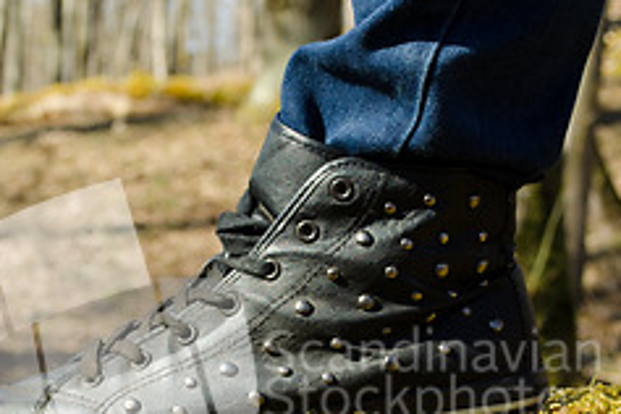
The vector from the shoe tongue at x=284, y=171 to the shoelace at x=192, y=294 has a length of 72 mm.
